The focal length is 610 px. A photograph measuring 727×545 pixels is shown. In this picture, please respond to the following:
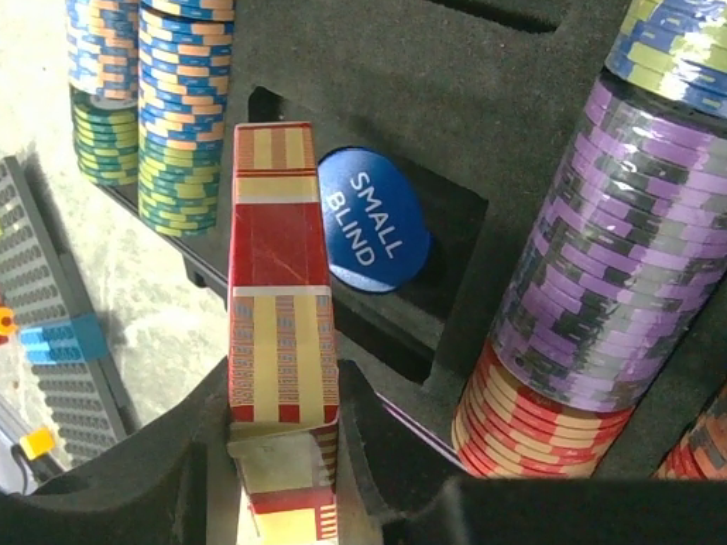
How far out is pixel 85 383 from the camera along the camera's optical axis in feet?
1.522

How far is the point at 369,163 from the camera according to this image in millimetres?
195

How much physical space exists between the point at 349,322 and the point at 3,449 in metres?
0.786

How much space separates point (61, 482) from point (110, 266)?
380mm

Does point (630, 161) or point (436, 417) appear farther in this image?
point (436, 417)

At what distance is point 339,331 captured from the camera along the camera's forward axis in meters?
0.212

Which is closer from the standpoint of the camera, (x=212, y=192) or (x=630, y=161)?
(x=630, y=161)

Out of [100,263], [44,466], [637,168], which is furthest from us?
[44,466]

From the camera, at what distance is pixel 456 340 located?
0.589ft

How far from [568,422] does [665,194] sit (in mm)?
59

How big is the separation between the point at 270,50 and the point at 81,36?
90mm

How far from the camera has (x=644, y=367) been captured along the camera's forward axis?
0.455 feet

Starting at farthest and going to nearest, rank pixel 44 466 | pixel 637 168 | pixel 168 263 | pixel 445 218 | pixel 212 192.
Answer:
pixel 44 466 > pixel 168 263 > pixel 212 192 > pixel 445 218 > pixel 637 168

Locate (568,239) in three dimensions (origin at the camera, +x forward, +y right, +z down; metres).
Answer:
(0.132, 0.043, -0.007)

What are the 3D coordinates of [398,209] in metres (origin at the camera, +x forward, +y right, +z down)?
(0.192, 0.010, -0.019)

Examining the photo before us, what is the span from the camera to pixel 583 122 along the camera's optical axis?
0.129 m

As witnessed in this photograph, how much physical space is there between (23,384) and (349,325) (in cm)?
58.9

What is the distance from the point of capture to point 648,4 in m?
0.113

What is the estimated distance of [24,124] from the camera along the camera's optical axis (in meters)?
0.437

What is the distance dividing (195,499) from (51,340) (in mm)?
438

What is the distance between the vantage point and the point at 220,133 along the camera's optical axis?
21.5 centimetres

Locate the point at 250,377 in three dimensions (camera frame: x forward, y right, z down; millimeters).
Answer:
(117, -22, 20)

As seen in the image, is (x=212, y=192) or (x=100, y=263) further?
(x=100, y=263)
